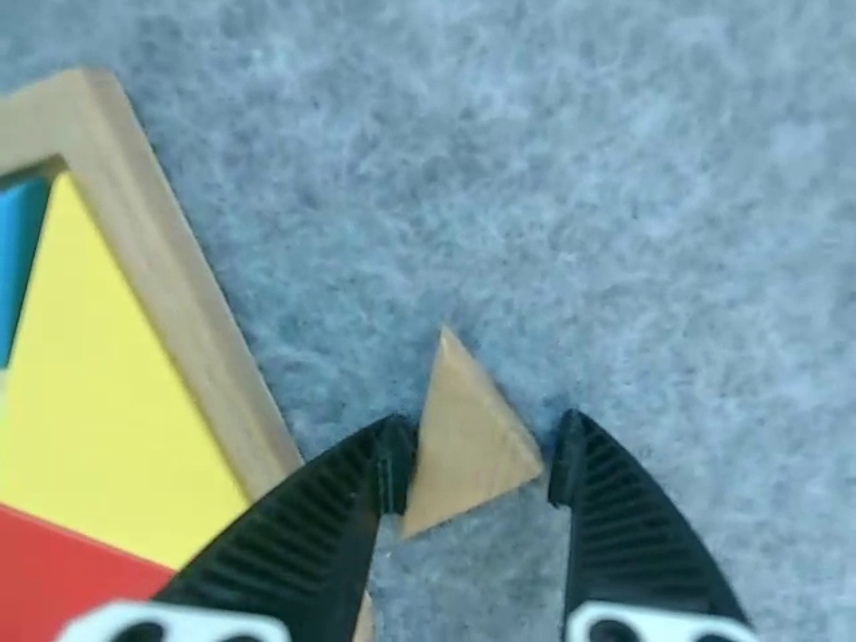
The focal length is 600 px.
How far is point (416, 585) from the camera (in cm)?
13.8
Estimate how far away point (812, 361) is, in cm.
11.1
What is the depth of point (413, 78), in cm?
9.6
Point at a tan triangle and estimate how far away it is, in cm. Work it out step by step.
Position in the image: (467, 439)
Opposite edges: (418, 430), (540, 453)
Span in the image = √((540 - 418)² + (453 - 430)²) = 124 px
Physical span ≈ 2.5 cm
Distance = focal length · physical span / span in the image = 600 · 2.5 / 124 = 12.1 cm
